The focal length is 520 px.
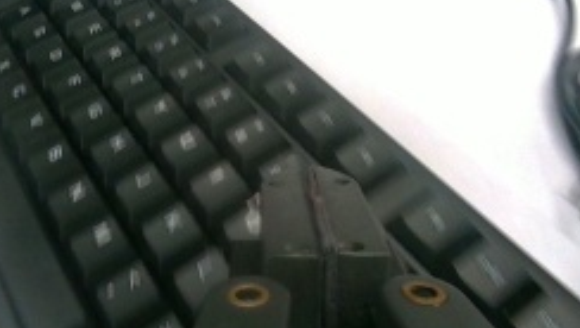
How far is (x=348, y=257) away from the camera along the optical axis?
0.251 feet

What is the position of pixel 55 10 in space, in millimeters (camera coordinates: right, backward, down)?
(-99, -214, -65)

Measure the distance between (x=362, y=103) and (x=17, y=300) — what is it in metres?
0.136

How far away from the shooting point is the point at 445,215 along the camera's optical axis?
5.69 inches

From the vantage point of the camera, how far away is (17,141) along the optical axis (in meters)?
0.170

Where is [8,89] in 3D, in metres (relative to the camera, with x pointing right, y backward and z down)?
(-0.105, -0.186, -0.028)

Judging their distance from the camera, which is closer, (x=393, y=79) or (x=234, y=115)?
(x=234, y=115)

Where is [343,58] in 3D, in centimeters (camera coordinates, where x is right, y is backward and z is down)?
(2.2, -21.8, -4.4)

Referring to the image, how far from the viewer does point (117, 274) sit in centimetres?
13.8

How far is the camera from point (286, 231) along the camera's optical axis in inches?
3.28

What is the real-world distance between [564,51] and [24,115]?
20.7cm

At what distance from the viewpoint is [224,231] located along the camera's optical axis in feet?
0.475

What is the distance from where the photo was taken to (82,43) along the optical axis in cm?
19.9

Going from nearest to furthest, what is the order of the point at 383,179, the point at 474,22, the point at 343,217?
the point at 343,217
the point at 383,179
the point at 474,22

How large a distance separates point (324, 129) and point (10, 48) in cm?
13.6

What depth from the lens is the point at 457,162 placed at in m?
0.184

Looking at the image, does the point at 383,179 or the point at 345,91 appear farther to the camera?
the point at 345,91

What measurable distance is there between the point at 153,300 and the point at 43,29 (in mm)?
133

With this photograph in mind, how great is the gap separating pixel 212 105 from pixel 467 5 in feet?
0.436

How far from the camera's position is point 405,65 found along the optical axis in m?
0.215

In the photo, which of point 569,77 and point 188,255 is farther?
point 569,77

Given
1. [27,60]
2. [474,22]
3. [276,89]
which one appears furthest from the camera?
[474,22]

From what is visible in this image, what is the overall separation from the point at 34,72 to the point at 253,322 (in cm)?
17.1
